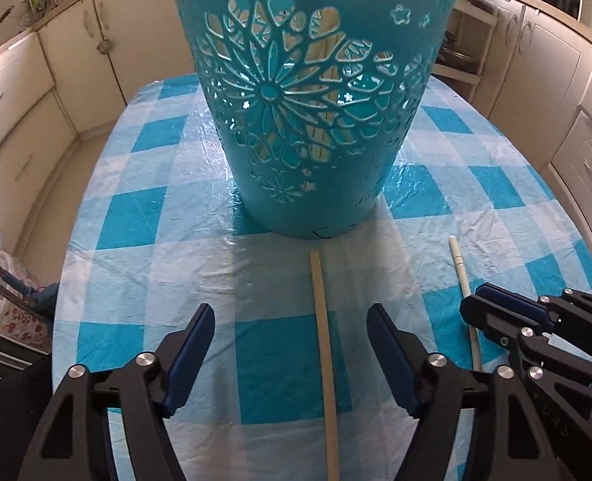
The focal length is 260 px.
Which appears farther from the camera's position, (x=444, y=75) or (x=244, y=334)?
(x=444, y=75)

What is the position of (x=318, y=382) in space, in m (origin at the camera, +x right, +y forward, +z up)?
(0.011, 0.115, -0.071)

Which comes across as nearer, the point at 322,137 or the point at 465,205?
the point at 322,137

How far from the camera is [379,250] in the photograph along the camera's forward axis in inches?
6.23

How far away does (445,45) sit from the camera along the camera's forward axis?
0.602m

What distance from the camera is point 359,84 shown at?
7.1 cm

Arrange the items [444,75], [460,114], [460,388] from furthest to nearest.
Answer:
[444,75] → [460,114] → [460,388]

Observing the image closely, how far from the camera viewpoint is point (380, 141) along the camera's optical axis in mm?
99

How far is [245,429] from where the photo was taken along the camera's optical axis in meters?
0.100

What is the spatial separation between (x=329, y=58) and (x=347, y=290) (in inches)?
4.61

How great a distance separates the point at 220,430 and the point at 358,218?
14.3 cm

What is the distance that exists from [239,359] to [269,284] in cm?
4.6

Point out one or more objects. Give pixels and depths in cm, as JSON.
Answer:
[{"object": "teal cut-out basket", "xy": [312, 106], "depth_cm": 7.9}, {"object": "flat wooden handle", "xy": [326, 366], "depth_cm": 11.7}]

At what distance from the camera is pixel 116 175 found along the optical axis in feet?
0.638

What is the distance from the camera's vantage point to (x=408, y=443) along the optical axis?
0.304 feet

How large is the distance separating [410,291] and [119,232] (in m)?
0.206

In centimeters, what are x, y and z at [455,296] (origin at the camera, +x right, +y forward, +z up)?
(10.2, 14.0, -3.5)

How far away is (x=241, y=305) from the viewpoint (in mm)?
138
